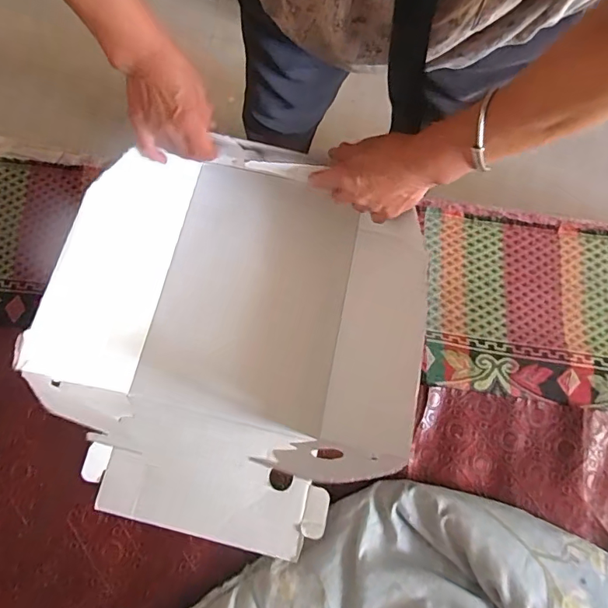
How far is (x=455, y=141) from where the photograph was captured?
14.65 inches

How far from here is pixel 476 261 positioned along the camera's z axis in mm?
572

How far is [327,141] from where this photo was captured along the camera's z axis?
1.23 metres

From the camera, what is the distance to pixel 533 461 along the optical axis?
21.31 inches

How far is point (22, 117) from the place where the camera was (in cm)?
112.7

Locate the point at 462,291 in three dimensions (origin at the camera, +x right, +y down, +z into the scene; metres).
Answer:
(0.192, -0.018, 0.566)

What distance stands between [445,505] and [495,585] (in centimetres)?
7.5

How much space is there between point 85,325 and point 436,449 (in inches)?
16.21

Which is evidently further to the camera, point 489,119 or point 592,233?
point 592,233

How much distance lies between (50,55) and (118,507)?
124.2cm

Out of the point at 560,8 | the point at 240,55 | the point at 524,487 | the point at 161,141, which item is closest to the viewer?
the point at 560,8

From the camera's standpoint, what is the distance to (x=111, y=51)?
0.39 meters

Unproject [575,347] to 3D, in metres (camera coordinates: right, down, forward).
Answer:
(0.320, 0.048, 0.563)

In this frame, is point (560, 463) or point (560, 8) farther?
point (560, 463)

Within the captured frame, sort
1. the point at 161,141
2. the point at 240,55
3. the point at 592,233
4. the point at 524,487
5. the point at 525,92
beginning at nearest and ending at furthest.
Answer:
the point at 525,92 < the point at 161,141 < the point at 524,487 < the point at 592,233 < the point at 240,55

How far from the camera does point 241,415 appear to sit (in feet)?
1.68

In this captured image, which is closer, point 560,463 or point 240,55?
point 560,463

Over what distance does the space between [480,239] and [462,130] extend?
0.772ft

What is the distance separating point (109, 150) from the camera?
46.90 inches

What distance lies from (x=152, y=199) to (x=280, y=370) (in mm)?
254

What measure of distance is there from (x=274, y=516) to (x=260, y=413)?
10.3 cm

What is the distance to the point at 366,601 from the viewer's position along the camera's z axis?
475mm

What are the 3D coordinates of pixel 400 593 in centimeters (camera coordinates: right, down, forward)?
(9.1, 27.6, 46.9)
